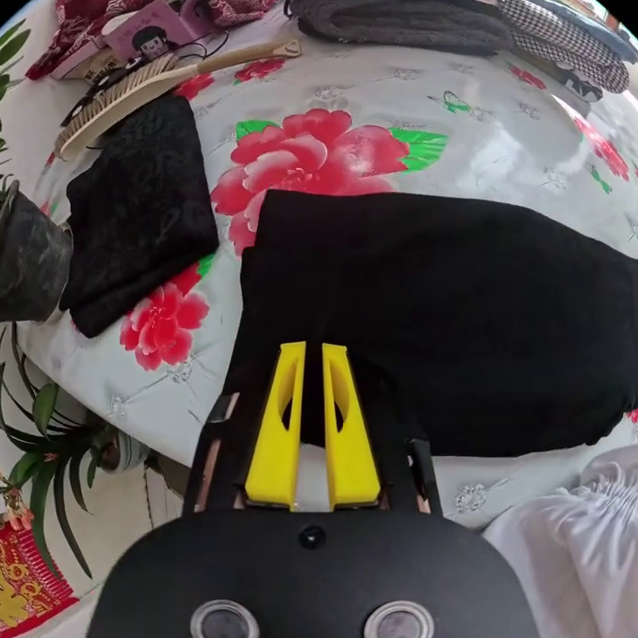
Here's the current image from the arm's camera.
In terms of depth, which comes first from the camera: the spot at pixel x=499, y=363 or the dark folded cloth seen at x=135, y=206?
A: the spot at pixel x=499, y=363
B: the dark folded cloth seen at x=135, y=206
A

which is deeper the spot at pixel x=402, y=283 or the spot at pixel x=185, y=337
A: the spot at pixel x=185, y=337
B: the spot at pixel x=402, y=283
A

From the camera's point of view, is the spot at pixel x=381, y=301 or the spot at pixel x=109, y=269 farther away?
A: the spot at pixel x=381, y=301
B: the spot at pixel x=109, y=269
B

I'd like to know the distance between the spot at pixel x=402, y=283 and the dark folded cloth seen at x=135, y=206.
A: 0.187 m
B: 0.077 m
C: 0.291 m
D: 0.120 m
C

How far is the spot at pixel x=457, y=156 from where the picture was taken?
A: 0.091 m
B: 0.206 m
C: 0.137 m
B

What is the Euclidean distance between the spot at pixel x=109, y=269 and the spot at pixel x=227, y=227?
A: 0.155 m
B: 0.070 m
A

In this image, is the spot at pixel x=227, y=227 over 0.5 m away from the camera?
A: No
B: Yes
A

